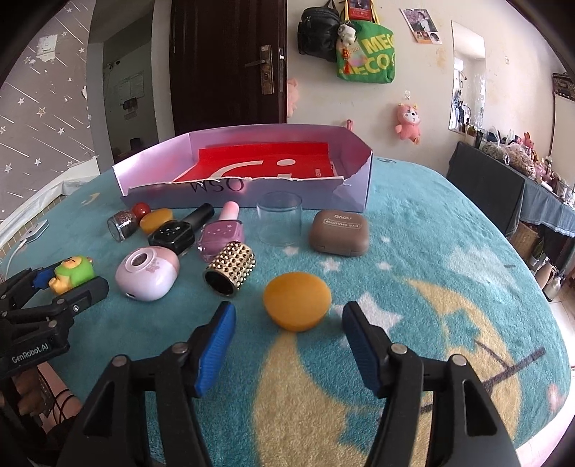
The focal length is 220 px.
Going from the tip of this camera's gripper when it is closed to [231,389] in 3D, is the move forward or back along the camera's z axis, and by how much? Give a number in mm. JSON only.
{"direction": "back", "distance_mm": 41}

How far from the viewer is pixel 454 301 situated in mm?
121

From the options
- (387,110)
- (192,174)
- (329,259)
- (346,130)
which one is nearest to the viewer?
(329,259)

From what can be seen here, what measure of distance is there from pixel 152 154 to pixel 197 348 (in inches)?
13.22

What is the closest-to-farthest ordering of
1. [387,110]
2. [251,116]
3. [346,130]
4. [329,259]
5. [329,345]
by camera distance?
[329,345], [329,259], [346,130], [251,116], [387,110]

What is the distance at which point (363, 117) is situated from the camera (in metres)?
1.067

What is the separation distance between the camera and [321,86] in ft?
3.249

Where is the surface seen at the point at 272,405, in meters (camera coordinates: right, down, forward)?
(-0.007, 0.072, 0.083)

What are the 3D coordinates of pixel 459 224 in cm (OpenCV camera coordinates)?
(20.8, -3.0, 20.7)

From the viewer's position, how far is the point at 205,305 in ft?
0.428

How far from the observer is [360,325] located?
88mm

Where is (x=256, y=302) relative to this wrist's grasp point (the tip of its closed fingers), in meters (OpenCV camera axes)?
(-0.020, -0.003, 0.004)

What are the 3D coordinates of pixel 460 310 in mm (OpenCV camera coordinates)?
(120, 43, 115)

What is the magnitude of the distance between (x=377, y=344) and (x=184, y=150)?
1.461ft

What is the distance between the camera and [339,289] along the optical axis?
0.460 ft

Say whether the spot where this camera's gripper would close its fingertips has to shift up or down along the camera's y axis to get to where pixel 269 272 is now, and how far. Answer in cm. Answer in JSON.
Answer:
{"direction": "up", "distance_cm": 2.0}

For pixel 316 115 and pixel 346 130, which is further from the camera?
pixel 316 115

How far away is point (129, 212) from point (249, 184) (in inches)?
5.52

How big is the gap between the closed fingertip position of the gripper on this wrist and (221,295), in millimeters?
46

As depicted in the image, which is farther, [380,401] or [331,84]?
[331,84]

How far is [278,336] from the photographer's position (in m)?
0.114

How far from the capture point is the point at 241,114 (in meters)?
0.936

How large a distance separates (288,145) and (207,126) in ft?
3.195

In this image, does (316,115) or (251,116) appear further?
(316,115)

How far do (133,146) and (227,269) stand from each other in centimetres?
483.2

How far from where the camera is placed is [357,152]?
24.4cm

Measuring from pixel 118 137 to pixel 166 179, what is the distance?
4910 mm
